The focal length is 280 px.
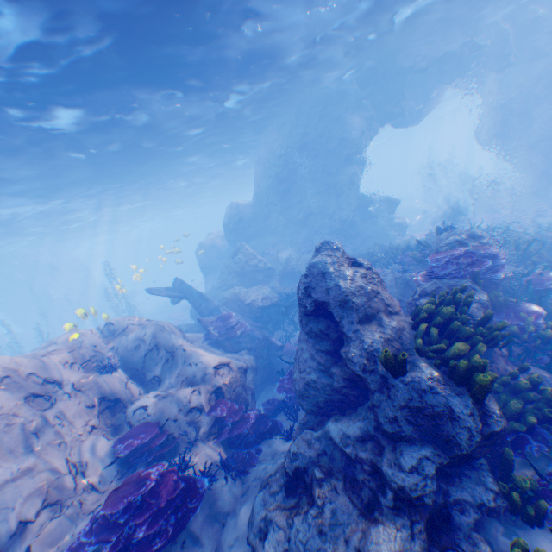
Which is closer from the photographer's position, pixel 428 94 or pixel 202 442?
pixel 202 442

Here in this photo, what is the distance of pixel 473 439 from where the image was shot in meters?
3.86

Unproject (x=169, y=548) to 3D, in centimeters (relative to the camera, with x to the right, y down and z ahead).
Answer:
(-186, 476, 481)

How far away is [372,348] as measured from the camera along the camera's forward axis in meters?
5.16

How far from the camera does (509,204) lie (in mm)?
21469

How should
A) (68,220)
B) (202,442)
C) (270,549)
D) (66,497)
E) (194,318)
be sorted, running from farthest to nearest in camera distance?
(68,220) > (194,318) > (202,442) > (66,497) > (270,549)

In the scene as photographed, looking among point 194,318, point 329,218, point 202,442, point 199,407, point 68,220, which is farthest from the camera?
point 68,220

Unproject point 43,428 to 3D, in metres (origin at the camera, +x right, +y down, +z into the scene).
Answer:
(-5.18, 3.40, 6.16)

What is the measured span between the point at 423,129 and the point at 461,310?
60.4 metres

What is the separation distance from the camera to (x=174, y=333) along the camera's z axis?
32.0 ft

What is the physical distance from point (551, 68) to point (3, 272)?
54.4 meters

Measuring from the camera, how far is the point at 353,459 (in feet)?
15.0

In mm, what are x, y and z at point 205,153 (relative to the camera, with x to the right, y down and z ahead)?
(-5770, -10089, 22656)

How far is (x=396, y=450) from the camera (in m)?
4.27

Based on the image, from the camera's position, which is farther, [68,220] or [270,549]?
[68,220]

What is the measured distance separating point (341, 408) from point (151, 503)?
151 inches

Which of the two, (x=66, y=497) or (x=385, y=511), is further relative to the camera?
(x=66, y=497)

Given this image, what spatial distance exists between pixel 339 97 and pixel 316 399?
67.3ft

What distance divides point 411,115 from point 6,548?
29273mm

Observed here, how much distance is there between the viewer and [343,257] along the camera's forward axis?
268 inches

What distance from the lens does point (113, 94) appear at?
11.4 m

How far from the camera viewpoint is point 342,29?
40.9 ft

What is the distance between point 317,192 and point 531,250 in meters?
14.3
